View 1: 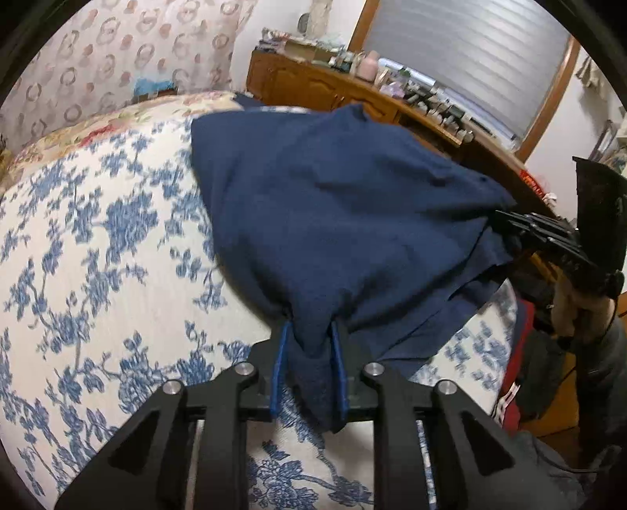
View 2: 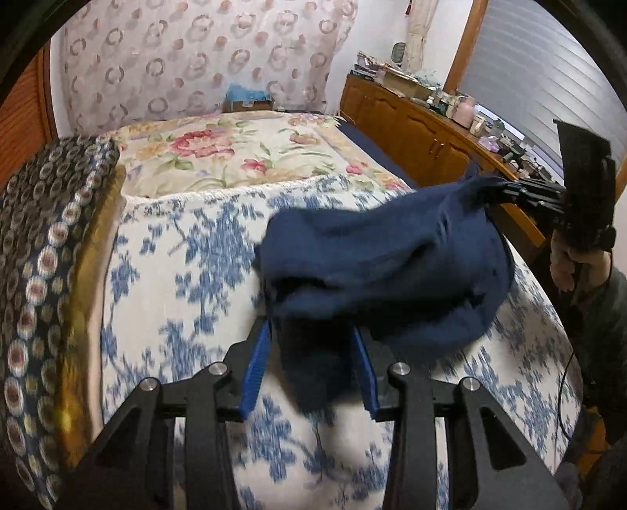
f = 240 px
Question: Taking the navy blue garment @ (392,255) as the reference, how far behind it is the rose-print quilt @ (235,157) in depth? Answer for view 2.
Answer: 663 mm

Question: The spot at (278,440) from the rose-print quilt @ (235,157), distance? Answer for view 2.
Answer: 859 mm

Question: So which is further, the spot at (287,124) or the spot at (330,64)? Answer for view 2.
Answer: The spot at (330,64)

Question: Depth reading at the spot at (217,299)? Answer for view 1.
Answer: 136 mm

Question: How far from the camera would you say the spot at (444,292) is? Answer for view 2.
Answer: 123 mm

